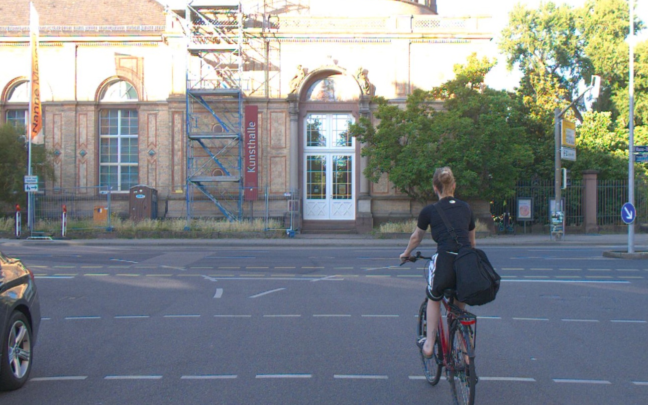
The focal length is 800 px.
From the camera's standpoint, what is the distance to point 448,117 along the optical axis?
3700cm

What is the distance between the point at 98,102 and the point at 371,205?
15.1 meters

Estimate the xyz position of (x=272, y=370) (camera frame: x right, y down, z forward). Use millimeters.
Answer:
(-473, 1492, 7512)

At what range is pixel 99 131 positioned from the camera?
42.2 metres

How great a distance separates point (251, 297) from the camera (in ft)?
45.1

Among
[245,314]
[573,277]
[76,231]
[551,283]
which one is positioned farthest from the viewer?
[76,231]

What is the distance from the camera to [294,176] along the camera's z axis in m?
40.4

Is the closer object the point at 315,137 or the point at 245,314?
the point at 245,314

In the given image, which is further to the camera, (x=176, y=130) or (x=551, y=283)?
(x=176, y=130)

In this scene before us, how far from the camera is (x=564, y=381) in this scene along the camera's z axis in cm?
718

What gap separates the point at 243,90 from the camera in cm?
4083

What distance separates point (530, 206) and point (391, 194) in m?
7.03

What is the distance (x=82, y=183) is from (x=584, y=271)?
29980mm

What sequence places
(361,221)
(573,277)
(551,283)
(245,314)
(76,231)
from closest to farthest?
(245,314), (551,283), (573,277), (76,231), (361,221)

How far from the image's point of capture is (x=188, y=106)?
40.9m

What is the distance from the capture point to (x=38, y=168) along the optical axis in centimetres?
3895

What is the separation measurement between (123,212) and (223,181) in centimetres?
637

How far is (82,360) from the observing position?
26.5 ft

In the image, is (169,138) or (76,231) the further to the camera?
(169,138)

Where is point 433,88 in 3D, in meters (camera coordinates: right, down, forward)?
(5.17, -5.12, 37.81)

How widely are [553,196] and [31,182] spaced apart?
2631 centimetres

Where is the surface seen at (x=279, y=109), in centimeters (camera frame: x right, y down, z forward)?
(-225, -449, 4090)

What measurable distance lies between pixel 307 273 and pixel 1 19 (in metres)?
33.1
